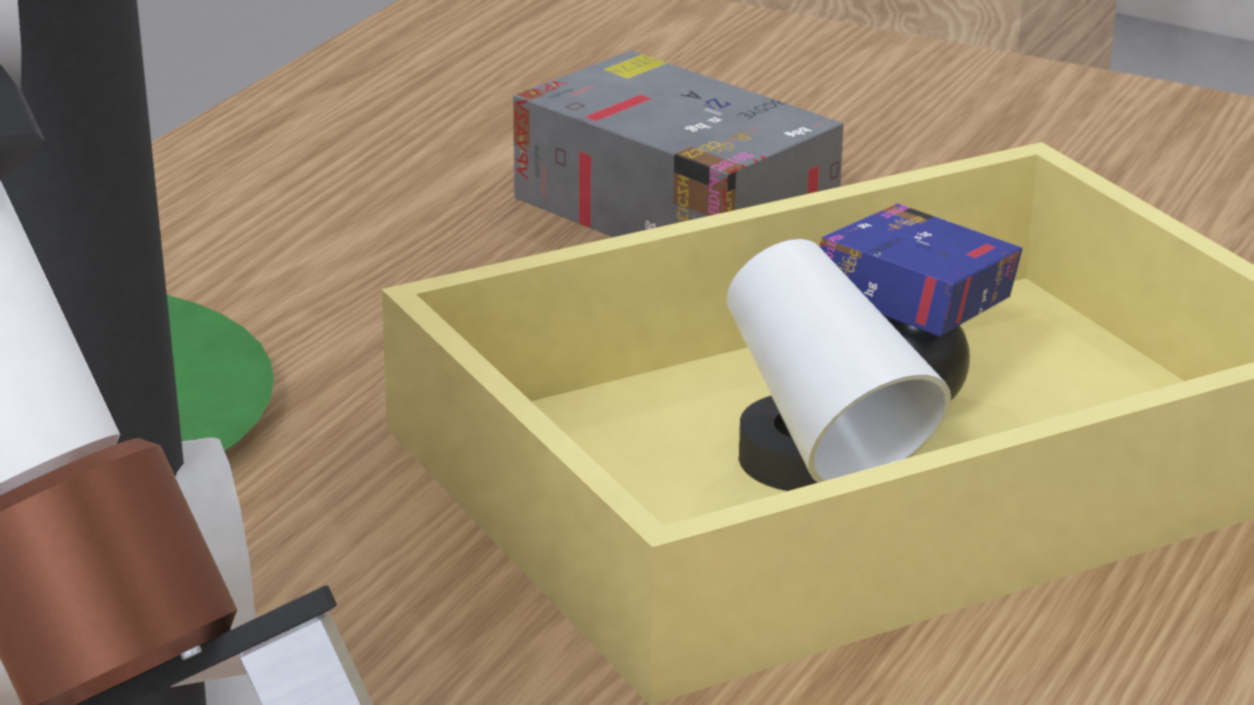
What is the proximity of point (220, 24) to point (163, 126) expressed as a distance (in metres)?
0.366

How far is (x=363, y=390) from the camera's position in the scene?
1331 mm

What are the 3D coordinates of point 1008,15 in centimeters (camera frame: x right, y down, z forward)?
(39.9, -35.3, 282.4)

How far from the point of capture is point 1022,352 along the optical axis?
1.366 metres

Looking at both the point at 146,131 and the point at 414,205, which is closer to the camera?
the point at 146,131

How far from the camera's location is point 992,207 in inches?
55.51

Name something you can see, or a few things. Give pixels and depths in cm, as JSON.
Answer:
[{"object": "cup", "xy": [834, 363], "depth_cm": 118.4}]

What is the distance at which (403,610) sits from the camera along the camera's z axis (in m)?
1.154

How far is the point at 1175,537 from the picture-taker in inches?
47.53

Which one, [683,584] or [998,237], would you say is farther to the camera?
[998,237]

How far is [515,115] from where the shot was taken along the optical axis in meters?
1.511

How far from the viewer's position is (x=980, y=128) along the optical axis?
1634mm

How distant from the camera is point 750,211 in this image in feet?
4.402

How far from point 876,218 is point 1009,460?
20.8 cm

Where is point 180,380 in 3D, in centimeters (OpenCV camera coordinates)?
(-21.9, 1.4, 132.5)

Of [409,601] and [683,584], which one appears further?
[409,601]

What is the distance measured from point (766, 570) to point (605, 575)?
2.60 inches

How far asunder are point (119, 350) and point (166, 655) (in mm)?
317
